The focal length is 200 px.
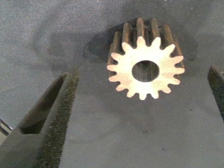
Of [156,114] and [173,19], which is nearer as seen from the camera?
[173,19]

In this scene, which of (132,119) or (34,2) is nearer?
(34,2)

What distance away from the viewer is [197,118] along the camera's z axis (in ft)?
0.551

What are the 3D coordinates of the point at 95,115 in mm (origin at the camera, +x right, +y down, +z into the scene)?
(-13, 27, 174)

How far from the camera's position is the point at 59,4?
0.117 meters

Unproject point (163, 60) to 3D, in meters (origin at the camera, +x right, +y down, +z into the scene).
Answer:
(0.026, -0.012, 0.102)

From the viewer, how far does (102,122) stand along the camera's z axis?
179 millimetres

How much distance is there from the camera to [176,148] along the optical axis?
0.196 metres

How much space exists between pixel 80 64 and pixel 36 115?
0.060 metres

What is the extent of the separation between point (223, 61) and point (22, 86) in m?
0.147

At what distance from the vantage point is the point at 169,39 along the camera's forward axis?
0.338ft

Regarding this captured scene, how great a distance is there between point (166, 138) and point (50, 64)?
12.2 centimetres

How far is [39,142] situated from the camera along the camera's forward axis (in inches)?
3.02

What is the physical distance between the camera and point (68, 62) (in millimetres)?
142

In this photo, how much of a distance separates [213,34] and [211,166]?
158 mm

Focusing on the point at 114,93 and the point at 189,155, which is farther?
the point at 189,155

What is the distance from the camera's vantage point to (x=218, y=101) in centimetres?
11.0

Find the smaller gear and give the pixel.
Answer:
(144, 70)
